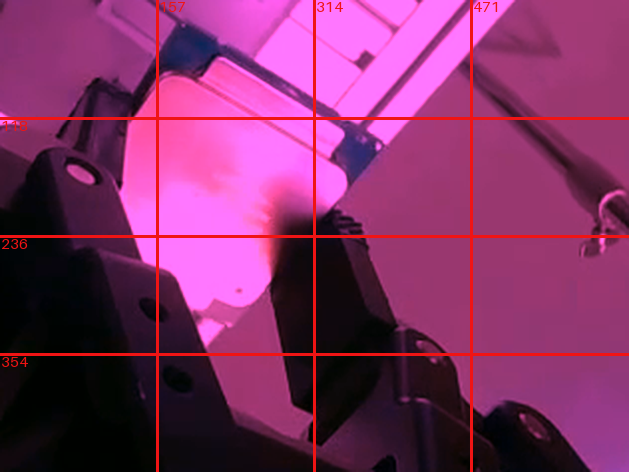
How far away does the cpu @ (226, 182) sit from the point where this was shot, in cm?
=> ~14.3 cm
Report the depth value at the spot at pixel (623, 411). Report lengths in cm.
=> ~177.7 cm
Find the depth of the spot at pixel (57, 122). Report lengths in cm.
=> ~36.8 cm
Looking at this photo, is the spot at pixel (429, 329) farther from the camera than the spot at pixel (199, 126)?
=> Yes
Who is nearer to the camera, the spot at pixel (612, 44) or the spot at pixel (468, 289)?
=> The spot at pixel (612, 44)
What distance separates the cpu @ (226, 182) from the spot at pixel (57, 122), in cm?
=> ~25.4 cm
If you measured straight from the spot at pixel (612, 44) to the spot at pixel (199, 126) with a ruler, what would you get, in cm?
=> ~130.3 cm
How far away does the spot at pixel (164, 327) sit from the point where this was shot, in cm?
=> ~8.3 cm
